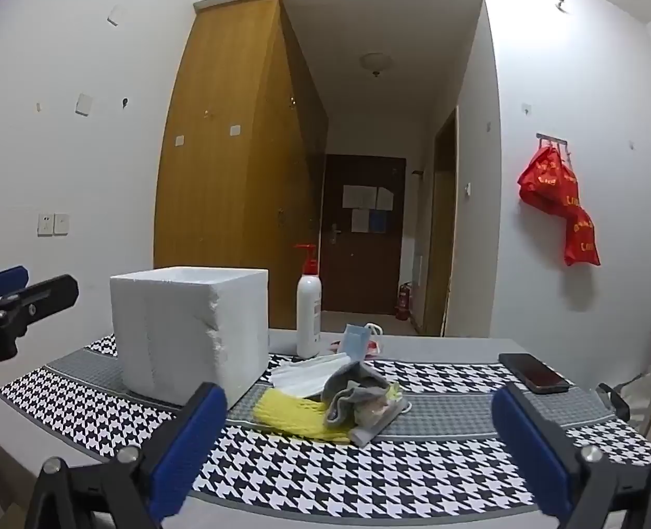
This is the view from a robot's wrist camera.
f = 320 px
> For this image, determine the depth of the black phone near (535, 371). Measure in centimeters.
~43.3 centimeters.
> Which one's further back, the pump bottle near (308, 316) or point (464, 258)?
Point (464, 258).
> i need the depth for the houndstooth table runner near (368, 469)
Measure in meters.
~0.252 meters.
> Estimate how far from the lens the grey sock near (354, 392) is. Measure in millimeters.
~297 millimeters.
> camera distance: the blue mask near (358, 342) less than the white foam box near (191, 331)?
No.
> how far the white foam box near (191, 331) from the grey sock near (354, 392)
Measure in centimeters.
~19.0 centimeters.
